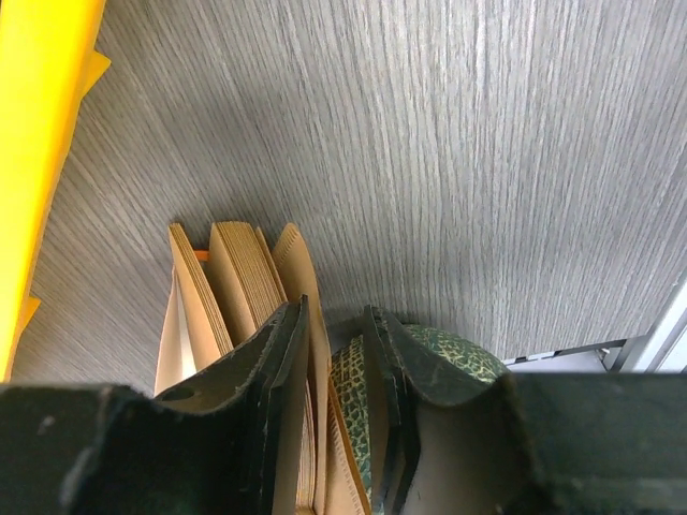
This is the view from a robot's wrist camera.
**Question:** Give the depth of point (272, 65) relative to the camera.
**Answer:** ~136 mm.

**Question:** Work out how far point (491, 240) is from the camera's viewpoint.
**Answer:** ~202 mm.

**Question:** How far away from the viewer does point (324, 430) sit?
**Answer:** ~146 mm.

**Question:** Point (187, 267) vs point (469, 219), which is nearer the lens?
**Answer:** Point (187, 267).

